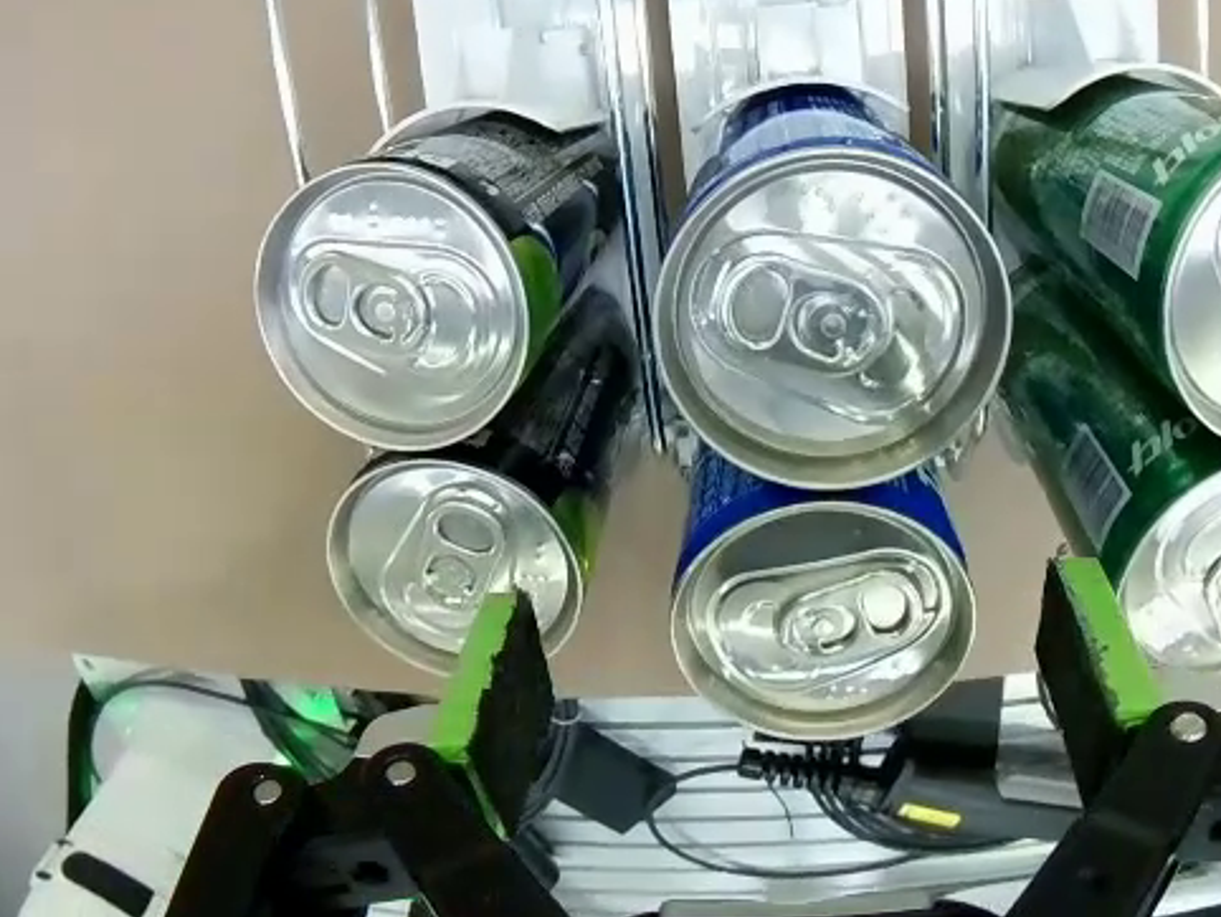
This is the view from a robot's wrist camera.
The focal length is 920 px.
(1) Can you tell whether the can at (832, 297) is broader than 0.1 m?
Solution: no
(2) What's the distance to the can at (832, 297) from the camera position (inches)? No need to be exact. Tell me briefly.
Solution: The distance between the lens and the can at (832, 297) is 5 in.
